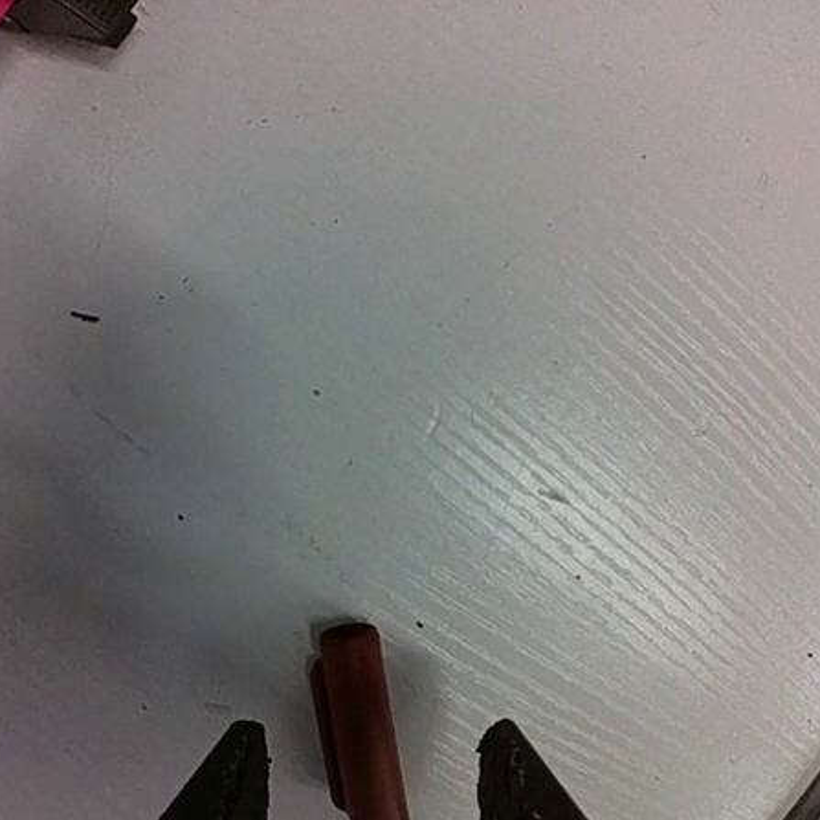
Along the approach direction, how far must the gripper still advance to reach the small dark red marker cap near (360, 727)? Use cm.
0.9 cm
